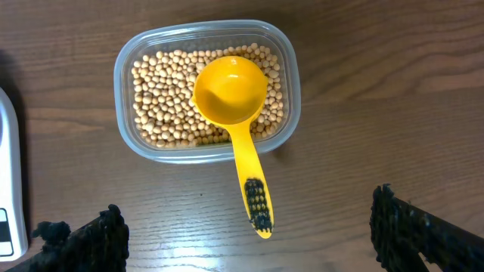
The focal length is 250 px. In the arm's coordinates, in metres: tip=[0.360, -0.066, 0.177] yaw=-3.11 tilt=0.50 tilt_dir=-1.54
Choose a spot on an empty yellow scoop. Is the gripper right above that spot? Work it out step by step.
Empty yellow scoop: at (231, 91)
Spot straight below the gripper: (240, 186)
Gap right in the image ≈ -0.008 m
Gap up in the image ≈ 0.084 m
Image right, in the arm's axes = (cos(yaw), sin(yaw)) = (cos(-3.11), sin(-3.11)) = (-1.000, -0.032)
Image up, in the arm's axes = (-sin(yaw), cos(yaw)) = (0.032, -1.000)
Move = gap right × image right + gap up × image up = -0.008 × (-1.000, -0.032) + 0.084 × (0.032, -1.000) = (0.011, -0.084) m
Goal = tip + move = (0.360, -0.066) + (0.011, -0.084) = (0.371, -0.150) m
Length of the move = √(0.011² + (-0.084)²) = 0.085 m
Lined up (within 0.02 m)? 0.085 ≥ 0.02, so no
